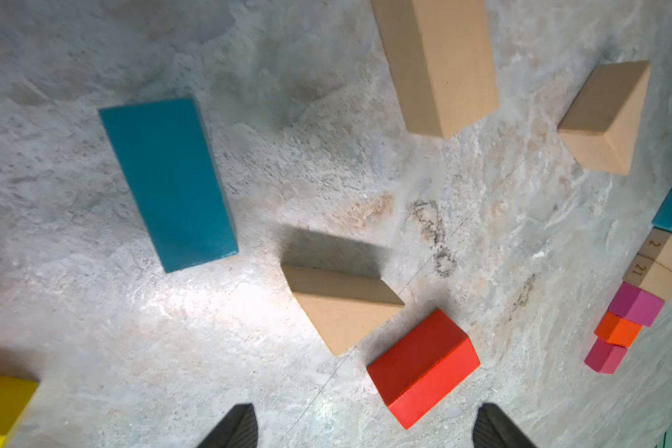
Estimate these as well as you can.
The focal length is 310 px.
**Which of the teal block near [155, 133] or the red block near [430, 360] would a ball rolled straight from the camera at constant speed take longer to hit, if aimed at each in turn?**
the red block

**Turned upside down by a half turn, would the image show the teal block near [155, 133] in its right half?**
yes

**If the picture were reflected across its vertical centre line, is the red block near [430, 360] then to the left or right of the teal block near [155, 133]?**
left

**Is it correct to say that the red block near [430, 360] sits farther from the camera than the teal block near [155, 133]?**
yes

